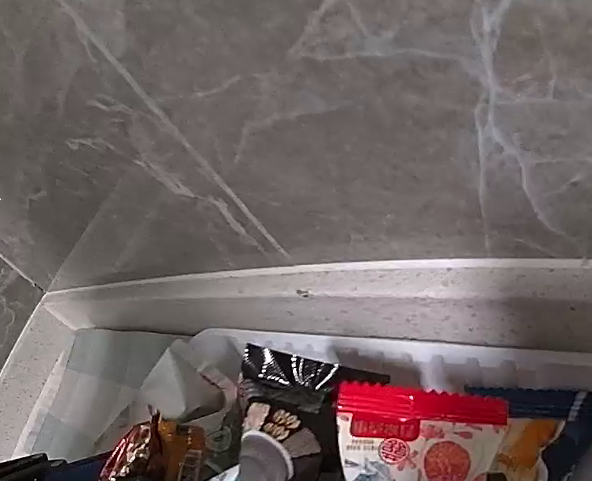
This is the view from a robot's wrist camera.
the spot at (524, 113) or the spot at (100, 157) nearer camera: spot at (524, 113)
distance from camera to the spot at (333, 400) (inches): 6.0
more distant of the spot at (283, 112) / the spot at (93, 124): spot at (93, 124)
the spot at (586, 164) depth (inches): 4.6
